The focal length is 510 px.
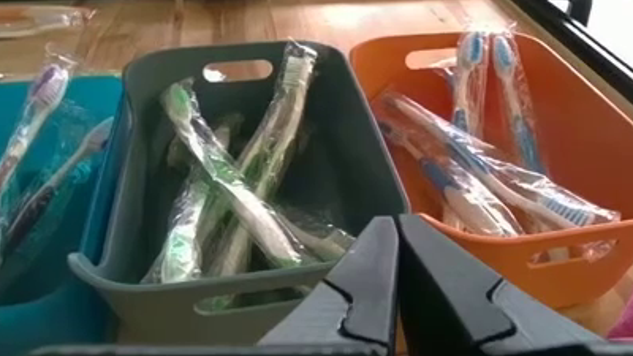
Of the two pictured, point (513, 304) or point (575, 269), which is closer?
point (513, 304)

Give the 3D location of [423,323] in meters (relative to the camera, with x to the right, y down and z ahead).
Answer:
(0.017, 0.023, 0.082)

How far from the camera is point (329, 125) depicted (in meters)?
0.366

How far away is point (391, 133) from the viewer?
348 mm

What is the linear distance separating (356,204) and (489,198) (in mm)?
90

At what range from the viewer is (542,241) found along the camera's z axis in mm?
210

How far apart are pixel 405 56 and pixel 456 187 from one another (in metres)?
0.146

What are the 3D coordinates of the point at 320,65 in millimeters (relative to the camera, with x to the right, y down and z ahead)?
(3, -78, 352)

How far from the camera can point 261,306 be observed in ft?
0.702

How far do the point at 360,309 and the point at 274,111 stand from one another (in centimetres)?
27.1

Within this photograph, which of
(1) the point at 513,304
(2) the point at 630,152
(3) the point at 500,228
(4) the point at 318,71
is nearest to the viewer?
(1) the point at 513,304

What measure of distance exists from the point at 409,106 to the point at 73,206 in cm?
22.1

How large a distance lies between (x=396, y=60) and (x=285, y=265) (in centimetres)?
20.3

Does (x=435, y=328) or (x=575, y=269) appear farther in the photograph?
(x=575, y=269)

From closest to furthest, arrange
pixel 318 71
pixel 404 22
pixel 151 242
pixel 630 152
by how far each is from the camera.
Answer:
pixel 630 152
pixel 151 242
pixel 318 71
pixel 404 22

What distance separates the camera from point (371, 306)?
2.63 inches

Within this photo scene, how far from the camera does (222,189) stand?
265 mm

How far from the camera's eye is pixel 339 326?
6.2 centimetres

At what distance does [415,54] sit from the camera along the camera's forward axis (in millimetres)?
378

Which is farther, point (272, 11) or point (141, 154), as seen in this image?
point (272, 11)

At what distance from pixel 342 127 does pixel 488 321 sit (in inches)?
11.21

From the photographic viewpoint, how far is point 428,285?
0.253 feet

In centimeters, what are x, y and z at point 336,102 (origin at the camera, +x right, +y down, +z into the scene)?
(1.4, -5.3, 35.1)
